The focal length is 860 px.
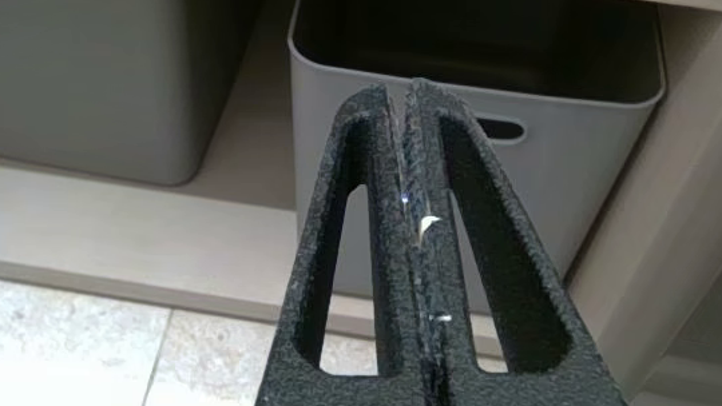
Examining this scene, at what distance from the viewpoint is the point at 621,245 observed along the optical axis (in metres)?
0.667

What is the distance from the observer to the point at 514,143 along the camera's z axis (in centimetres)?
61.8

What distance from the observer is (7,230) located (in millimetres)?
837

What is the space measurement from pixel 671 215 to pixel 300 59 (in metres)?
0.265

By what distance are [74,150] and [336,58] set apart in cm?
28.1

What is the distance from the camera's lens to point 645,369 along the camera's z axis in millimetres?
709

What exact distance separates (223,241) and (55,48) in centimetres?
24.4

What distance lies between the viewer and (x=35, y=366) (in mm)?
795

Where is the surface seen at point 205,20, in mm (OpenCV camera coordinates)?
(-138, -162, 761)

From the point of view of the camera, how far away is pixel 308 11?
63.8 centimetres

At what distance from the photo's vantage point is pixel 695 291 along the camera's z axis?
625 millimetres

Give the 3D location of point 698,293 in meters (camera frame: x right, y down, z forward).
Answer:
(0.237, 0.063, 0.628)

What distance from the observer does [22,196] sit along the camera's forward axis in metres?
0.859

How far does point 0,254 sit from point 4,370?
0.360ft

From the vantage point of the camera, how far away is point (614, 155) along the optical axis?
62.3 cm

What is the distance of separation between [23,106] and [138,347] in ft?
0.819

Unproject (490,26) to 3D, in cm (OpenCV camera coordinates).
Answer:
(12.1, -16.7, 81.6)

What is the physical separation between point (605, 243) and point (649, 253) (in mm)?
88
